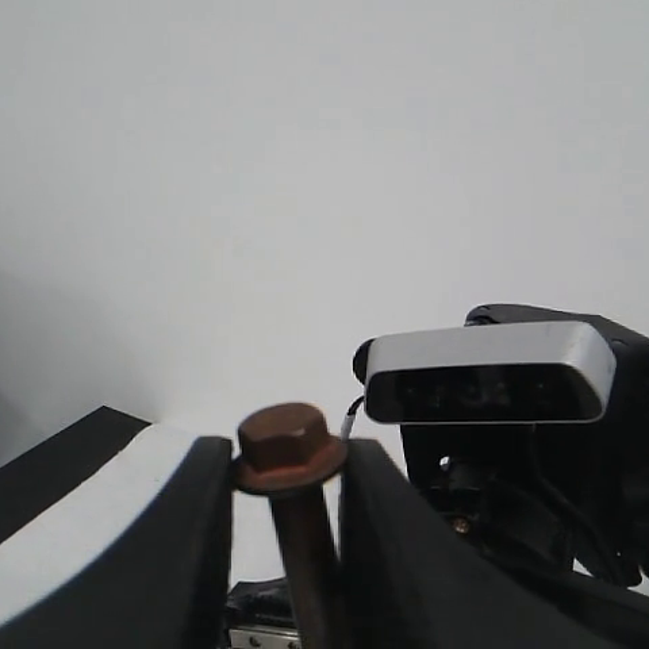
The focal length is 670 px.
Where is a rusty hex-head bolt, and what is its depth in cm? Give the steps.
Position in the image: (290, 449)
Endpoints: (238, 460), (332, 436)
Span in the image = sqrt((332 - 238)^2 + (460 - 436)^2) = 97 px
Real span ≈ 1.6 cm
Distance = focal length * real span / span in the image = 670 * 1.6 / 97 = 11.1 cm
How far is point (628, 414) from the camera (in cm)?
25.1
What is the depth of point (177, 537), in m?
0.082
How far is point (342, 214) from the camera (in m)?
0.649
